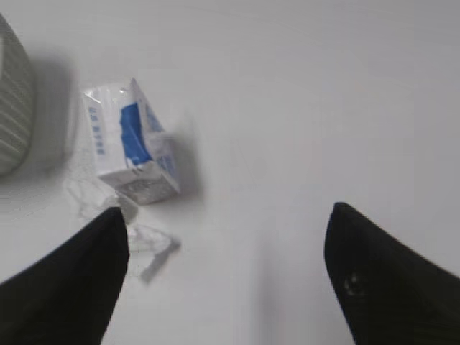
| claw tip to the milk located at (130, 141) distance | 12.4cm |
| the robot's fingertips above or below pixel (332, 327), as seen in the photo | above |
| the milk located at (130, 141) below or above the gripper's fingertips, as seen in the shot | above |
